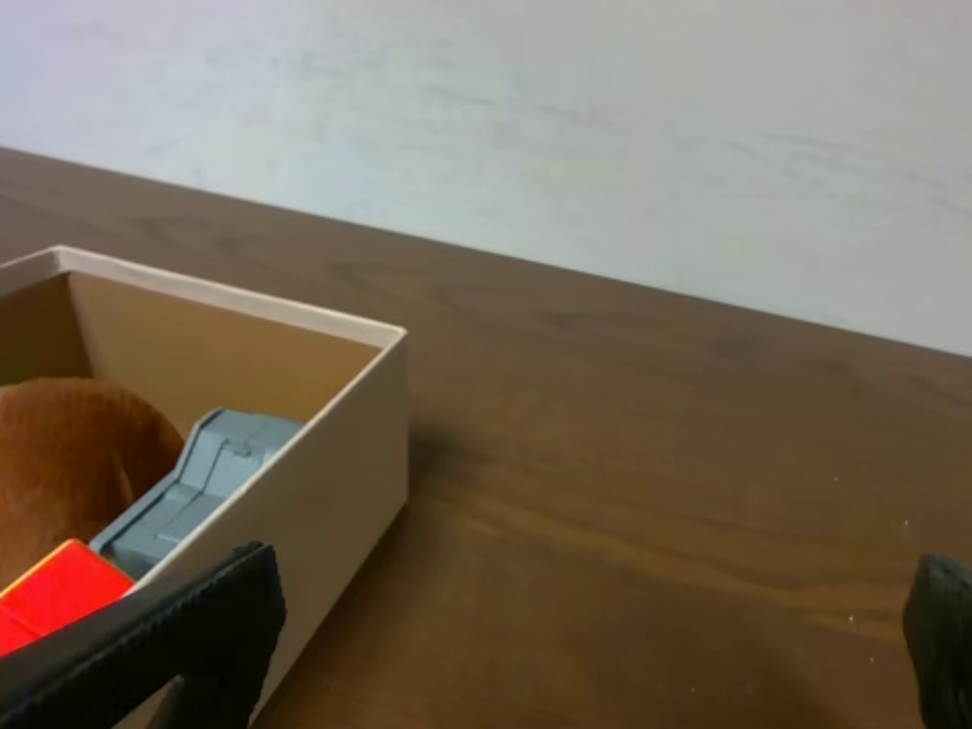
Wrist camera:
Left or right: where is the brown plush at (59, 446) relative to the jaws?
Confirmed: left.
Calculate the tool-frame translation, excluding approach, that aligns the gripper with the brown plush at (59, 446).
You'd move 18.2 centimeters to the left and 4.9 centimeters down.
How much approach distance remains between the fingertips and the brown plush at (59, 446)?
11.9 centimeters along the approach axis.
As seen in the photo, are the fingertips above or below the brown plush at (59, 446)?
The fingertips appear below the brown plush at (59, 446) in the photo.
